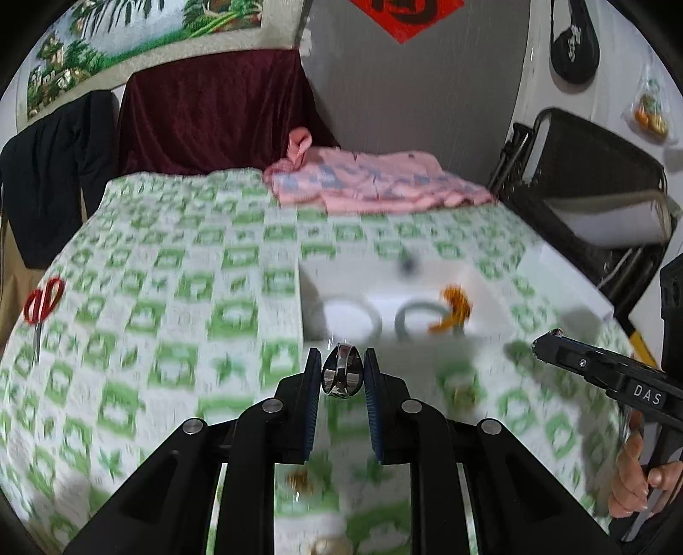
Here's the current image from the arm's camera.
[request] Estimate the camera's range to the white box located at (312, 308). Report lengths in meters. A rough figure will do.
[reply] 0.24 m.
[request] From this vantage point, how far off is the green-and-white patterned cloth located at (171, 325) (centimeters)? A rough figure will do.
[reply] 20 cm.
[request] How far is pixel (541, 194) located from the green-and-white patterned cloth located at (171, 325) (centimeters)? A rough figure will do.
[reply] 93 cm.
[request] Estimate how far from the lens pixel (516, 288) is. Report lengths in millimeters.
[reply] 313 mm.
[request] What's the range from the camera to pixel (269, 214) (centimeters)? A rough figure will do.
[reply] 36 cm.
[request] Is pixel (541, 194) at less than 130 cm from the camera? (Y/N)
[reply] Y.
